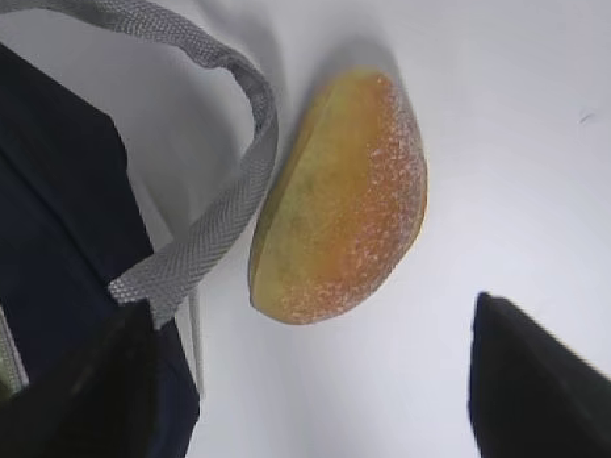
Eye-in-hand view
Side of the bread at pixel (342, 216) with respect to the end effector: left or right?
right
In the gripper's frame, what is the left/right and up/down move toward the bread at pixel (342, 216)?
right by 15 millimetres, then down by 33 millimetres
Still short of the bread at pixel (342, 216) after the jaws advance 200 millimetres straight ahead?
nope
